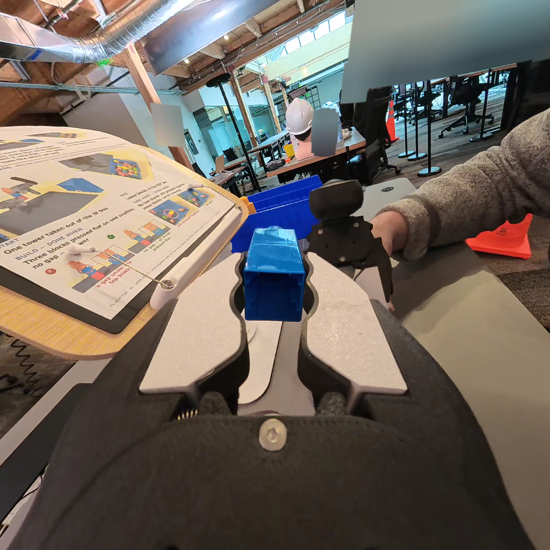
In this photo, of the spot at pixel column 473, row 153 and the spot at pixel column 226, row 198, the more distant one is the spot at pixel column 473, row 153.
The 3D distance between the spot at pixel column 473, row 153 and the spot at pixel column 449, row 225 comes to 139.9 inches.
The camera is separated from the spot at pixel column 275, row 280 by 4.8 inches.
Measured from the camera, the spot at pixel column 256, row 325 is 15.1 inches away.
The spot at pixel column 506, row 408 has a depth from the camera of 7.9 inches.
